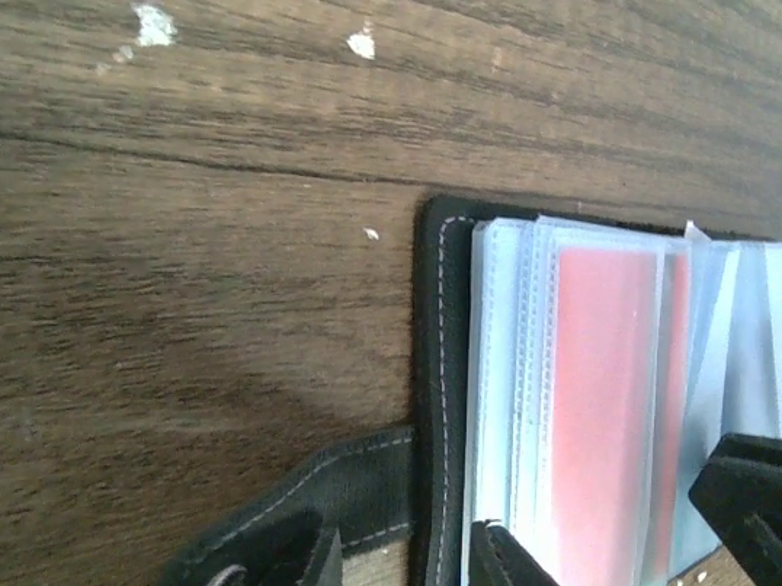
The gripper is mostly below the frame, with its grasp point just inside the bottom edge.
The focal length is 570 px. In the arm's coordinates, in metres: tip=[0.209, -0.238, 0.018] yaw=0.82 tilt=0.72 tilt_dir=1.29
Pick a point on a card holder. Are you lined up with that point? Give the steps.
Card holder: at (435, 364)
Going straight down, the gripper lands at: (369, 538)
Offset right in the picture ≈ 0.012 m
Offset up in the picture ≈ 0.032 m
Picture right, in the arm's axes = (cos(yaw), sin(yaw)) = (cos(0.82), sin(0.82)) = (0.682, 0.731)
Picture up, in the arm's axes = (-sin(yaw), cos(yaw)) = (-0.731, 0.682)
Move = offset right × picture right + offset up × picture up = 0.012 × (0.682, 0.731) + 0.032 × (-0.731, 0.682) = (-0.015, 0.031) m
New position = tip + move = (0.209, -0.238) + (-0.015, 0.031) = (0.194, -0.207) m
Distance to move = √((-0.015)² + 0.031²) = 0.034 m
Lined up (within 0.02 m)? 0.034 ≥ 0.02, so no
